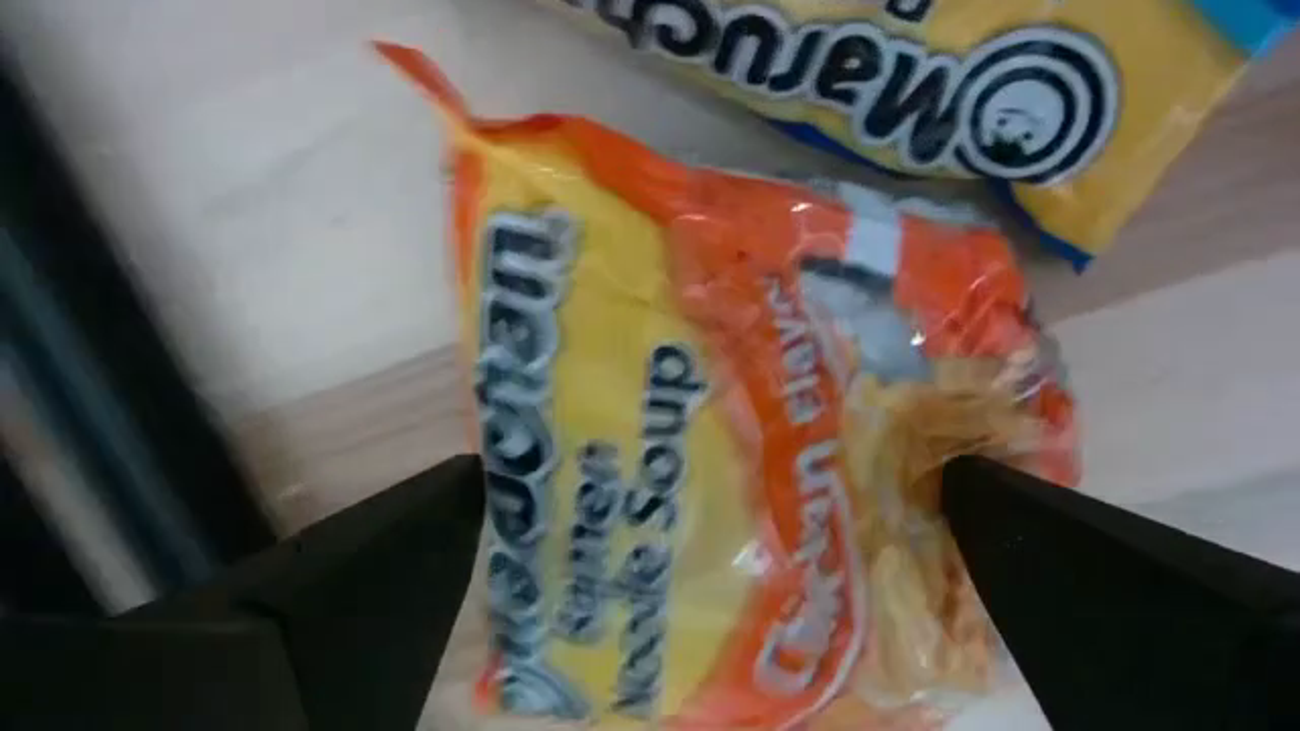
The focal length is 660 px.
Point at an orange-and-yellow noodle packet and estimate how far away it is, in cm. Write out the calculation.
Pixel: (732, 429)
Opposite edges: (474, 386), (1067, 386)
Size in pixels = 1067 - 474 = 593 px
True size ≈ 9.2 cm
Distance = focal length × true size / size in pixels = 660 × 9.2 / 593 = 10.2 cm
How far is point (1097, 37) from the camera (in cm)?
8.6
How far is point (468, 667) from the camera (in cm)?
16.6
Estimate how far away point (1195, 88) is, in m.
0.09
